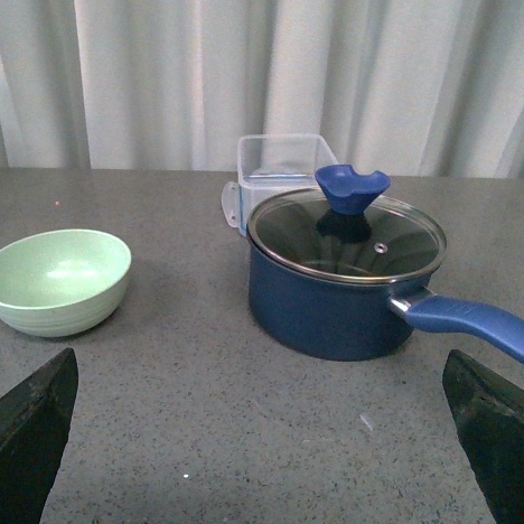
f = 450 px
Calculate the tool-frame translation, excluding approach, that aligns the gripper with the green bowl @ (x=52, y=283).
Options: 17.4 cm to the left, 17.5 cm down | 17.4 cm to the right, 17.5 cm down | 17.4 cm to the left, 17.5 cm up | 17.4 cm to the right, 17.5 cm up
17.4 cm to the left, 17.5 cm down

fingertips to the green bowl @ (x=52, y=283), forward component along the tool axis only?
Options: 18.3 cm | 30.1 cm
30.1 cm

